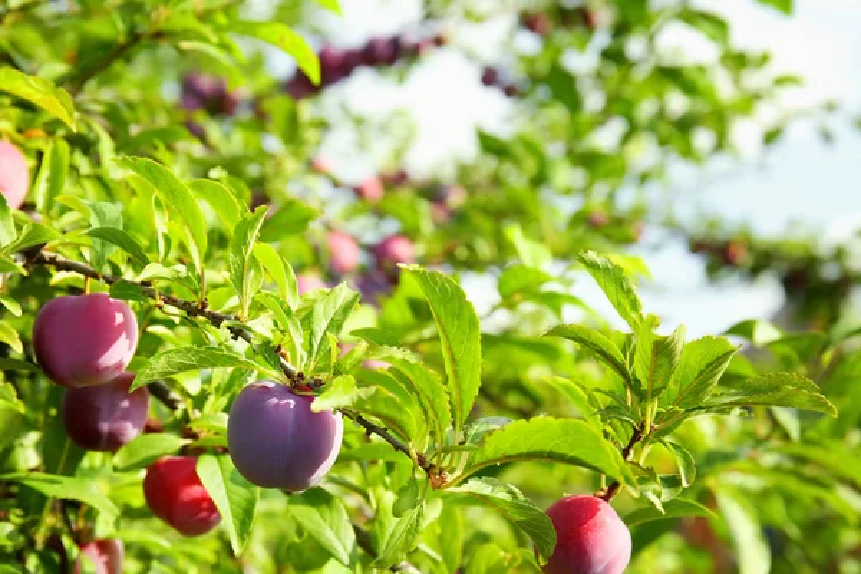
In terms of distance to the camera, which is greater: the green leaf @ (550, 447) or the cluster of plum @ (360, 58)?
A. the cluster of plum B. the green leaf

A

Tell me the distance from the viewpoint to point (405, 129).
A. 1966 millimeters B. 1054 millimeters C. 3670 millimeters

A

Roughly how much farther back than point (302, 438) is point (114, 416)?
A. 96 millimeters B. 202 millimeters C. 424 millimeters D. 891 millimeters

A

